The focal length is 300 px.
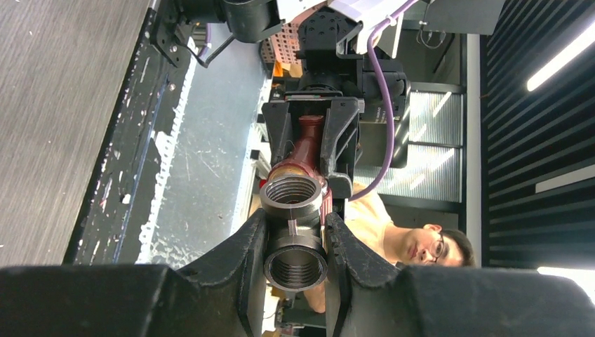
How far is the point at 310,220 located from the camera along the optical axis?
0.121m

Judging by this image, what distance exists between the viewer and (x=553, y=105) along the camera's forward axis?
262.8 centimetres

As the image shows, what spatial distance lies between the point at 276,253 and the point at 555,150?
131.91 inches

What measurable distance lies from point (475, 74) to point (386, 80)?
4.394 meters

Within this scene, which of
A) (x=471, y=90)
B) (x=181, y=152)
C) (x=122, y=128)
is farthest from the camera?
(x=471, y=90)

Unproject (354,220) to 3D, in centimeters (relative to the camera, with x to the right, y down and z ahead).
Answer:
(19.4, 17.0, 102.7)

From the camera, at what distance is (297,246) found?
8.7 centimetres

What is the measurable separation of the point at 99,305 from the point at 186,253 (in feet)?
1.881

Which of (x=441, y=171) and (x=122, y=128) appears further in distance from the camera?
(x=441, y=171)

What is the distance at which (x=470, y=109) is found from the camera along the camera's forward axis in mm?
3895

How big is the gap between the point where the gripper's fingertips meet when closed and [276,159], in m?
0.055

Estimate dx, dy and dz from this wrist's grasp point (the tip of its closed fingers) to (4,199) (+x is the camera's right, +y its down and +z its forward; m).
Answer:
(-0.238, 0.006, 0.097)

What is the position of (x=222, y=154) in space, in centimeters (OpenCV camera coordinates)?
(-16.5, -3.6, 67.3)

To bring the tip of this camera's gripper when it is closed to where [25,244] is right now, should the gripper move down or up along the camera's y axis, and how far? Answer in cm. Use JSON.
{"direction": "down", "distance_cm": 4.8}

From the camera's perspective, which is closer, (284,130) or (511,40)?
(284,130)

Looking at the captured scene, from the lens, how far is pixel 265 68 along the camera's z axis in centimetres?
92.8

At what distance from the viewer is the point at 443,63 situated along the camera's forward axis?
4.514 metres

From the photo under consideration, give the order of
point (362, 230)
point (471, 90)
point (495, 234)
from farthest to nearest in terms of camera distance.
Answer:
point (471, 90) > point (495, 234) > point (362, 230)

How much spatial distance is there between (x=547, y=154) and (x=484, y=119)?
51.38 inches

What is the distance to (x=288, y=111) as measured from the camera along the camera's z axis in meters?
0.246

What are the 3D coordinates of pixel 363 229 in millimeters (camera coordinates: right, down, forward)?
(227, 200, 1033)

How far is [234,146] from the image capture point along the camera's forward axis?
74.0 cm

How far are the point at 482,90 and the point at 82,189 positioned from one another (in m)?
4.545

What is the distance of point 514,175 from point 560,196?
689 mm

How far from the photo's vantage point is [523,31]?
3.239 metres

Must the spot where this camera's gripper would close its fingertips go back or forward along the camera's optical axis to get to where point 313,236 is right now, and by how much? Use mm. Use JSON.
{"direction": "back", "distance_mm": 55}

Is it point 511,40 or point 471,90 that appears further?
point 471,90
